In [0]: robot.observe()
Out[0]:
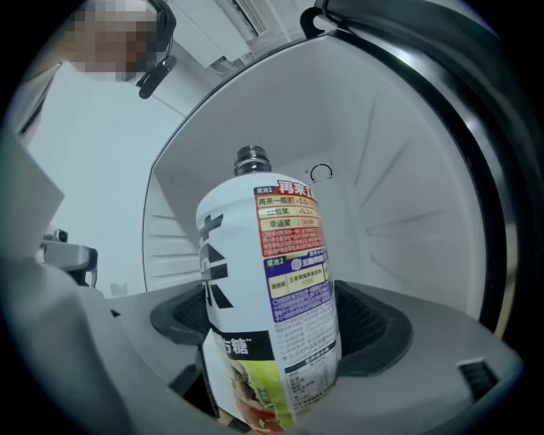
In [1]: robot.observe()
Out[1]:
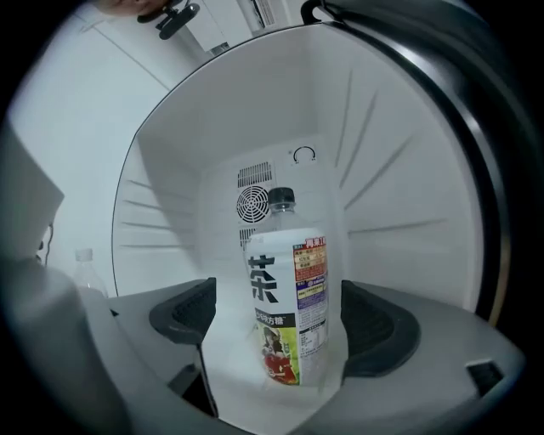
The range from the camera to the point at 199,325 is 57 mm.
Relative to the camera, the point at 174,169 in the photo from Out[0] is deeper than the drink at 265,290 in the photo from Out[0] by 180 mm.
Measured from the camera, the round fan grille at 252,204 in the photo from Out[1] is 269 mm away.
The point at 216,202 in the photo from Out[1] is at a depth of 308 mm.
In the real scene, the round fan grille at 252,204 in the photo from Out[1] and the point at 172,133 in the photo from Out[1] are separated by 233 mm, point to point.
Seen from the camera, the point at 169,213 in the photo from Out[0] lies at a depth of 238 mm.
